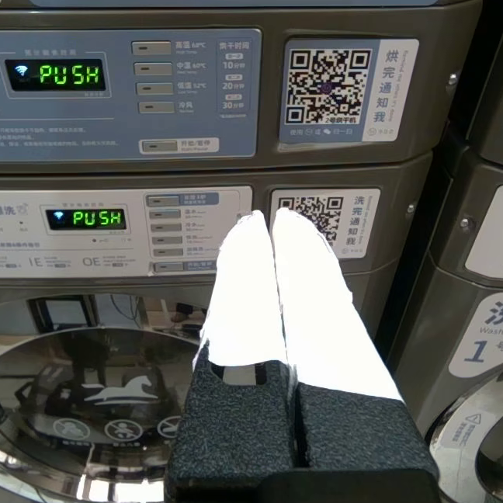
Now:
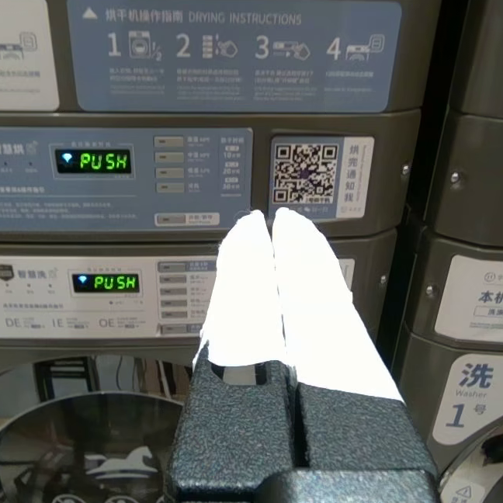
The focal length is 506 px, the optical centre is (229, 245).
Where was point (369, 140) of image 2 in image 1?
[413, 44]
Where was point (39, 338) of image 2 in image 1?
[17, 277]
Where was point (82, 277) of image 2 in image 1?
[58, 213]
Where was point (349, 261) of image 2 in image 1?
[373, 192]
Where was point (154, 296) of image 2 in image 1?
[143, 233]
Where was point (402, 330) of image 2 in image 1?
[426, 260]
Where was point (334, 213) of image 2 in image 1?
[359, 136]
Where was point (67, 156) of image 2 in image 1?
[21, 68]
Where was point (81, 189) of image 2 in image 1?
[45, 110]
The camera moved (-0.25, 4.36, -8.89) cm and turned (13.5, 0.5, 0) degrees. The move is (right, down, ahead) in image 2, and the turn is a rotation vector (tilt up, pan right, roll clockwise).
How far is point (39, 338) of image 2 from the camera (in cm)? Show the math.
Same point in image 1: (17, 277)
Lens distortion: small
Without the rotation = (17, 277) rotated by (-13.5, -0.5, 0) degrees = (2, 401)
Disparity in y = 401 − 338 = 63 px
Pixels from centre = 401 − 245 = 156 px
Depth = (focal length × move down − pixels from centre × move ahead) ÷ disparity = (506 × 4.36 − 156 × (-8.89)) ÷ 63 = (2206.16 − (-1386.84)) ÷ 63 = 3593 ÷ 63 = 57.0 cm
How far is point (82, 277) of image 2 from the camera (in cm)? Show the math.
Same point in image 1: (58, 213)
Lens distortion: small
Without the rotation = (58, 213) rotated by (-13.5, -0.5, 0) degrees = (51, 333)
Disparity in y = 333 − 277 = 56 px
Pixels from centre = 333 − 245 = 88 px
Depth = (focal length × move down − pixels from centre × move ahead) ÷ disparity = (506 × 4.36 − 88 × (-8.89)) ÷ 56 = (2206.16 − (-782.32)) ÷ 56 = 2988.48 ÷ 56 = 53.4 cm
